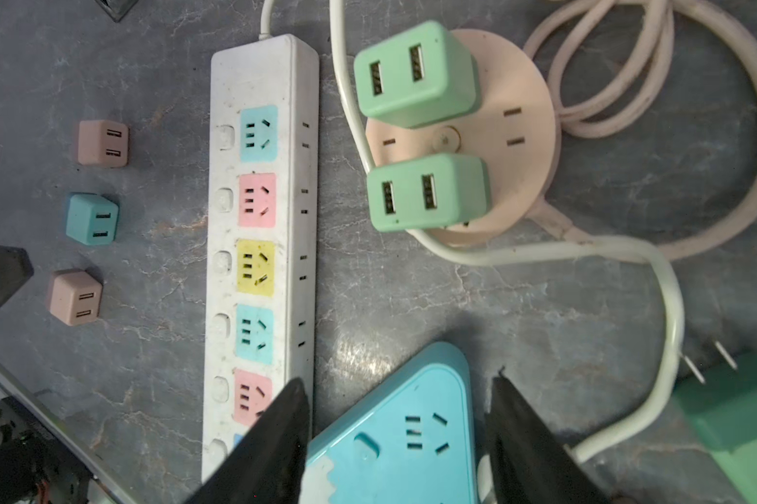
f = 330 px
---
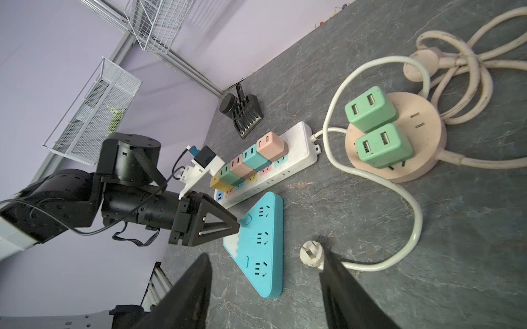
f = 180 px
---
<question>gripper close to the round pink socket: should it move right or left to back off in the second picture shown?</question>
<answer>left</answer>
